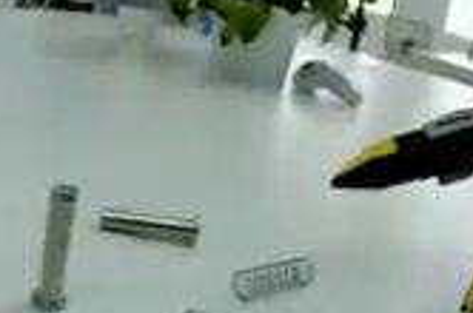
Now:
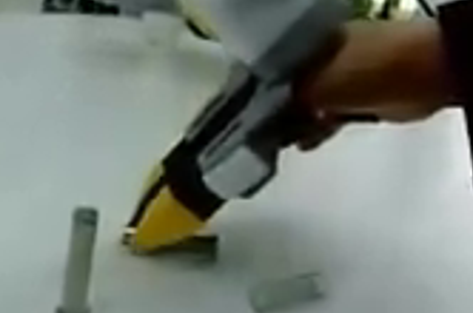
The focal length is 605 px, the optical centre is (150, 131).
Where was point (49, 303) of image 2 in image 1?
[25, 286]
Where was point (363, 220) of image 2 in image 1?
[344, 211]
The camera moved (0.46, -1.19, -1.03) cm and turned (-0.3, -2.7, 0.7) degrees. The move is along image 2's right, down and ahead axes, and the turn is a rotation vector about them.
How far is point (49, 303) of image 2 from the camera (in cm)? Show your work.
In image 1: (25, 286)
Lens distortion: too large to triangulate
Depth ≈ 28.9 cm
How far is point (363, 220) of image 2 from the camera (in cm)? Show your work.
In image 1: (344, 211)
Lens distortion: too large to triangulate
Depth ≈ 45.8 cm
